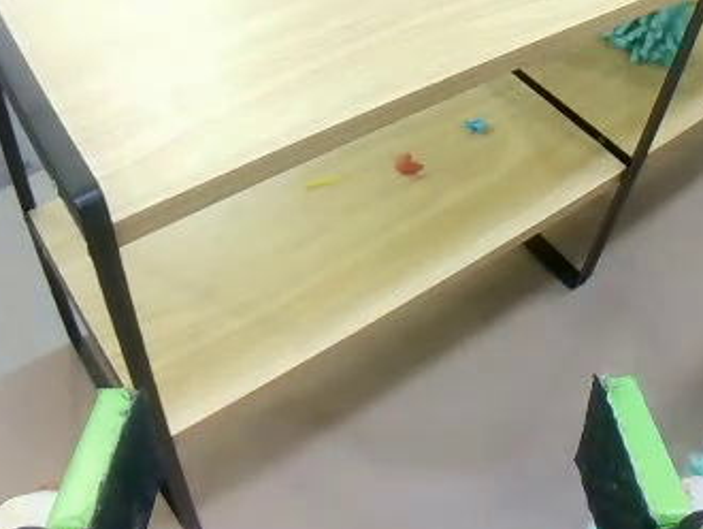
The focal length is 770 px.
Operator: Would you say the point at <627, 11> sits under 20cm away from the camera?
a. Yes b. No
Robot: b.
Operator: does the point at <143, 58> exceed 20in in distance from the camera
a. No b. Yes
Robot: a.
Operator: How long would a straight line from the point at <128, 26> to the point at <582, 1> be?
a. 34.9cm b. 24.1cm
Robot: b.
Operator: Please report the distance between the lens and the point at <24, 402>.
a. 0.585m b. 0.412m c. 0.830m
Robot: a.
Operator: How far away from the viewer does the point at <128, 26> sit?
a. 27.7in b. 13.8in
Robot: b.
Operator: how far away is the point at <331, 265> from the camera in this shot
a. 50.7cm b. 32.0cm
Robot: a.
